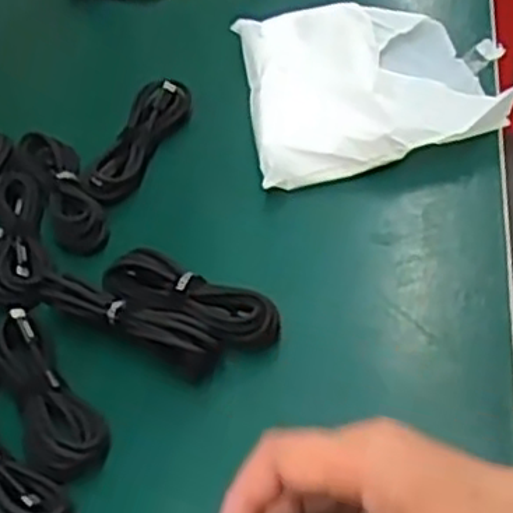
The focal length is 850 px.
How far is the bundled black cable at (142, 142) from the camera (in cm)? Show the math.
Edge pixels: (181, 83), (95, 199)
Physical span ≈ 9.8 cm
Span in pixels = sqrt((181 - 95)^2 + (199 - 83)^2) = 144 px
Depth = focal length * physical span / span in pixels = 850 * 9.8 / 144 = 57.8 cm
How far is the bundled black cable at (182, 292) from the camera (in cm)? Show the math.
Edge pixels: (109, 267), (280, 337)
Physical span ≈ 10.4 cm
Span in pixels = sqrt((280 - 109)^2 + (337 - 267)^2) = 185 px
Depth = focal length * physical span / span in pixels = 850 * 10.4 / 185 = 47.8 cm
